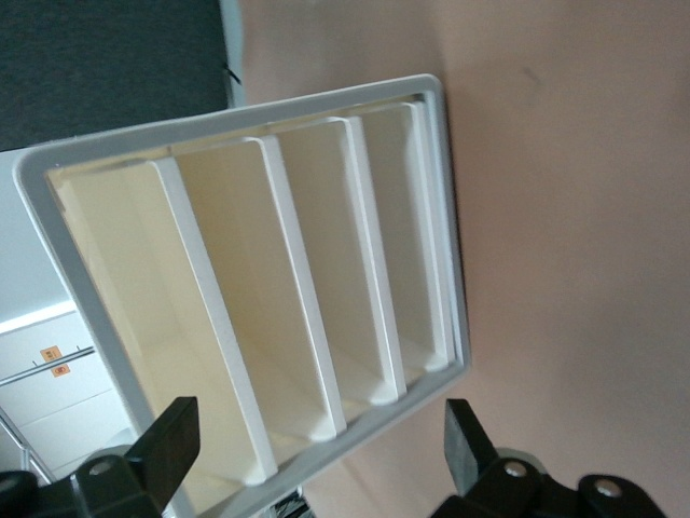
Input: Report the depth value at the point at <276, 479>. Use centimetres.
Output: 33.2 centimetres
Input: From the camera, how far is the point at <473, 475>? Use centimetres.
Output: 11.7 centimetres
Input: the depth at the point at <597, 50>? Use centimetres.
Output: 23.7 centimetres
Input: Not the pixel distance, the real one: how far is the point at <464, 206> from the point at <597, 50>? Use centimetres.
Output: 15.1 centimetres
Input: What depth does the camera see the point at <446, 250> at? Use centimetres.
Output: 37.7 centimetres
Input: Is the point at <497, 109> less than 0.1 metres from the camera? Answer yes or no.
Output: no
